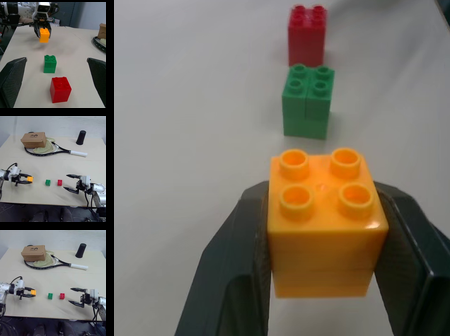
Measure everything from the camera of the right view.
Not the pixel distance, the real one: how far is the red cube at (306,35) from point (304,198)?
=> 18.6 cm
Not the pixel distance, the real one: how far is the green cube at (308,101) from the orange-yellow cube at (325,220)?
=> 11.7 cm
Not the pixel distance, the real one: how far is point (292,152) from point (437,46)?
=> 24.9 cm
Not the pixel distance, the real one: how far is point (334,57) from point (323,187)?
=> 20.4 cm
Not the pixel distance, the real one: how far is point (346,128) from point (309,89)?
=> 4.4 cm
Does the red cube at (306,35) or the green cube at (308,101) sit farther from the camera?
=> The red cube
